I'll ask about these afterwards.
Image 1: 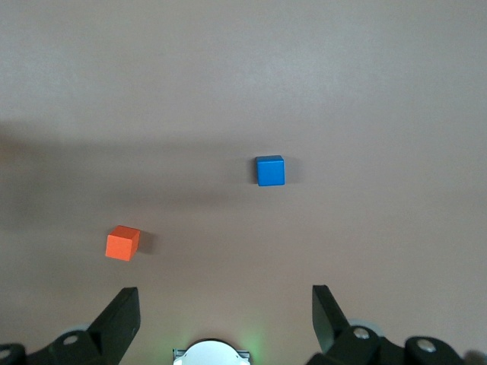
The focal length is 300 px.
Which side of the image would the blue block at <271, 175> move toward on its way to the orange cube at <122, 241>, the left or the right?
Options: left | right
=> left
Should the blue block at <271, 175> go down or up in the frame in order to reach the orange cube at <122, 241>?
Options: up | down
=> down
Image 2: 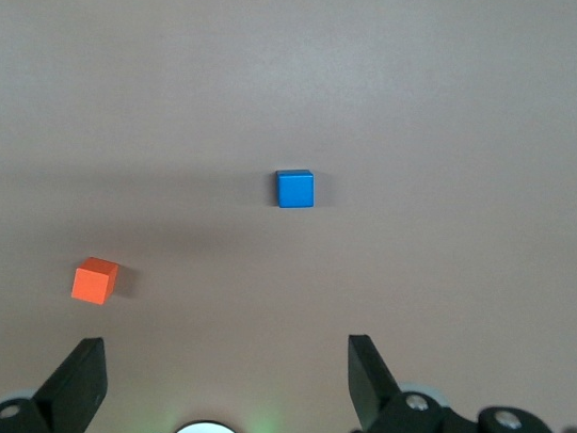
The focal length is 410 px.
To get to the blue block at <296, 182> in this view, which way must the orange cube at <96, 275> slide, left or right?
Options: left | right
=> right
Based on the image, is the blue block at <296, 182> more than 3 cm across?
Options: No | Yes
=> Yes
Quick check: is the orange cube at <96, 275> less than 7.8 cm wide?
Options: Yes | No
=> Yes
